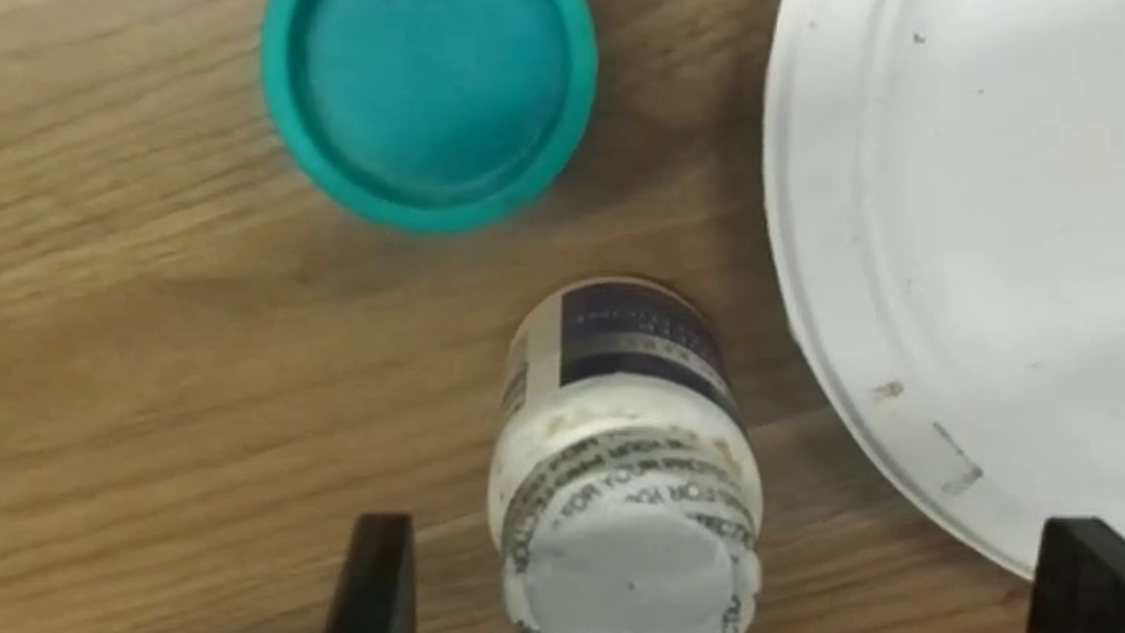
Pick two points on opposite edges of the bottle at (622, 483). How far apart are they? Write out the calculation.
Physical size ≈ 4.3 cm
Edges: (488, 509), (754, 459)
Size in pixels = √((754 − 488)² + (509 − 459)²) = 271 px
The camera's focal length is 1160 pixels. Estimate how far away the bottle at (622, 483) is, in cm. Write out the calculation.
Depth = focal length × physical size ÷ size in pixels = 1160 × 4.3 ÷ 271 = 18.4 cm
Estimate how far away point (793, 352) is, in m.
0.25
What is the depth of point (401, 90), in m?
0.18
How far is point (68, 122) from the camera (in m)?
0.24
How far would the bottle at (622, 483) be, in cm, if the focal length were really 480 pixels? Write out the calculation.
Depth = focal length × physical size ÷ size in pixels = 480 × 4.3 ÷ 271 = 7.6 cm
